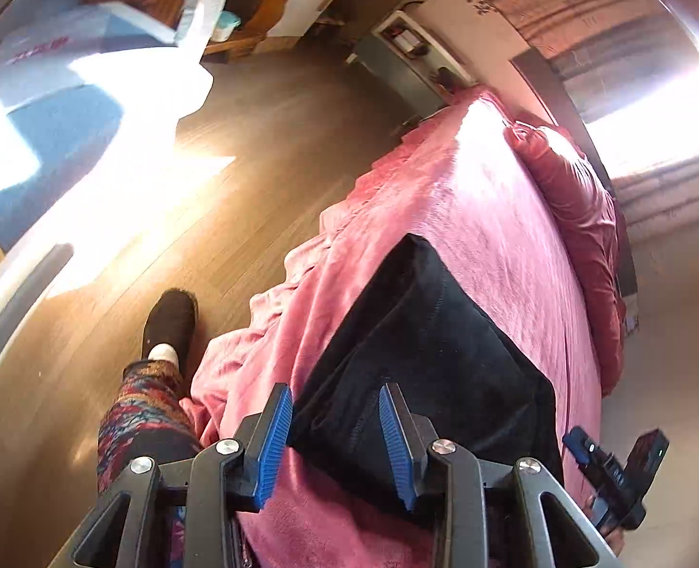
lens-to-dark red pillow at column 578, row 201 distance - 0.848 meters
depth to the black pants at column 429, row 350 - 0.219 meters
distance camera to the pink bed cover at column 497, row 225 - 0.439 meters
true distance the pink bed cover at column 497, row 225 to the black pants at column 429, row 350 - 0.322 meters
